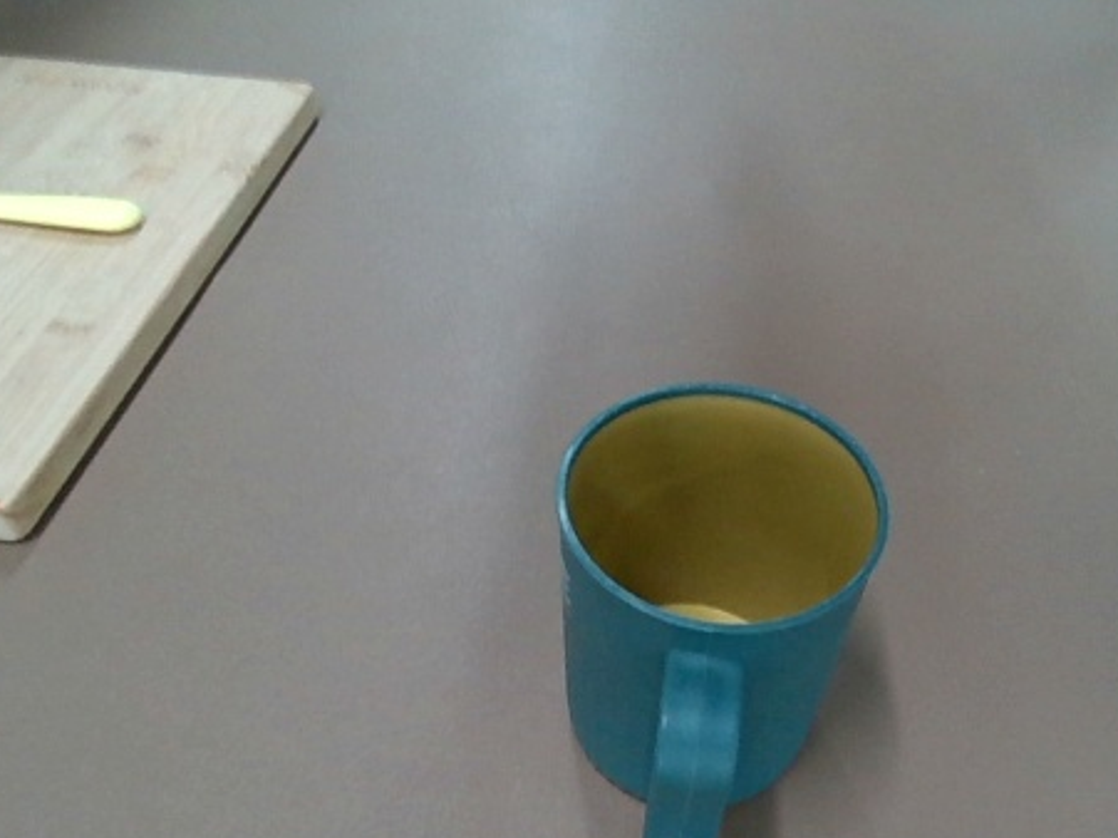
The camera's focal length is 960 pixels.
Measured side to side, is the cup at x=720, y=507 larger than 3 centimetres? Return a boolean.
true
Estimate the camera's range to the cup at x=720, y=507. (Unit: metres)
It's roughly 0.284 metres from the lens.
